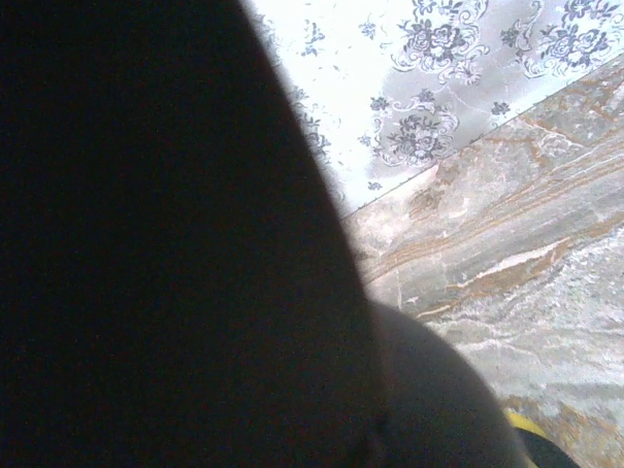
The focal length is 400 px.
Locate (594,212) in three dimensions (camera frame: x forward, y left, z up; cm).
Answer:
(22.4, -15.8, 1.2)

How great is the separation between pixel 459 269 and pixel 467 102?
11.8 cm

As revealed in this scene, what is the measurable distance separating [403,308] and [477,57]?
0.581 feet

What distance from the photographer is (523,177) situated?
0.875 feet

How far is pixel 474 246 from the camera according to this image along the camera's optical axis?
0.893 ft

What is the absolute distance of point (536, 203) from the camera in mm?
252

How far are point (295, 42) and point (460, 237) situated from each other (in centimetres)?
17.2

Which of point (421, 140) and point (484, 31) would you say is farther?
point (421, 140)

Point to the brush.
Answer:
(154, 242)

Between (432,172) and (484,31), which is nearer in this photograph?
(484,31)

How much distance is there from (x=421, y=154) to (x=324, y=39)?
0.405 feet

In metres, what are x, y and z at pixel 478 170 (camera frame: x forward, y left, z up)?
(0.296, -0.122, 0.047)

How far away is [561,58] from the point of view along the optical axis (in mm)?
254

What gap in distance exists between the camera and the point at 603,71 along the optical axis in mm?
255

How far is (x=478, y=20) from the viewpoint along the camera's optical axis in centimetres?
23.7

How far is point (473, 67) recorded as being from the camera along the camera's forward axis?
0.857 feet

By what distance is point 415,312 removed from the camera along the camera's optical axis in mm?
286

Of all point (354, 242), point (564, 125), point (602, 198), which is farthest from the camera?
point (354, 242)
